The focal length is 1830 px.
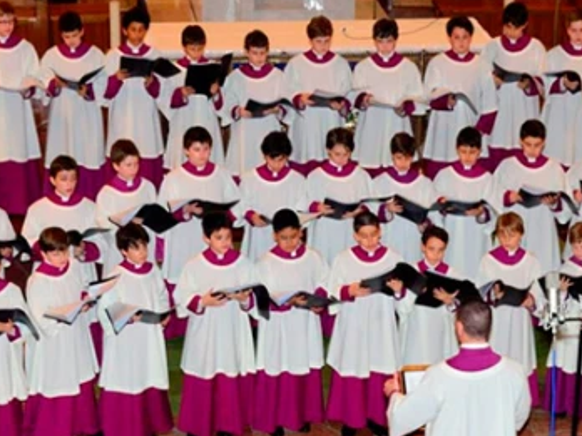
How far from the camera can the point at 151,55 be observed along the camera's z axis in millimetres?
12092

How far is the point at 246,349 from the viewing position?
402 inches

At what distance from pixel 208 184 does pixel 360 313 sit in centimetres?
138

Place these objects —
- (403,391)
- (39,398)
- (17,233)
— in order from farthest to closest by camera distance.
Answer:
(17,233) → (39,398) → (403,391)

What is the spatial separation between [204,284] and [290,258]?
523 millimetres

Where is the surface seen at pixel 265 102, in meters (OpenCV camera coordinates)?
(-0.17, -0.75, 11.91)

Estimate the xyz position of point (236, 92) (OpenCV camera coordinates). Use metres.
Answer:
(-0.36, -0.83, 12.17)

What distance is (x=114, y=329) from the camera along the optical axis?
390 inches

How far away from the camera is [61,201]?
10.7 metres

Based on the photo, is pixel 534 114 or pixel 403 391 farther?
pixel 534 114

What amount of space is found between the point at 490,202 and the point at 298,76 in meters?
1.70

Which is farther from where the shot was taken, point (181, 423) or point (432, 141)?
point (432, 141)

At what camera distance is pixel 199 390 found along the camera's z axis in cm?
1020

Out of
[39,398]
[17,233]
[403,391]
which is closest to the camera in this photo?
[403,391]

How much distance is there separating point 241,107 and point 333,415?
2.42m

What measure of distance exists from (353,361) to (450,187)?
1.51 meters

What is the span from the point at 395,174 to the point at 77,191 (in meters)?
1.95

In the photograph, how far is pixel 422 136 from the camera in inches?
506

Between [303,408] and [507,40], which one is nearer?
[303,408]

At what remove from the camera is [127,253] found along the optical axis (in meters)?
9.98

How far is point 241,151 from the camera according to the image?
39.8 feet

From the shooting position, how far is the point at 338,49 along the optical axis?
41.5 feet

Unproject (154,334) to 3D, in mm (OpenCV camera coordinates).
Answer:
(-748, 643, 10069)
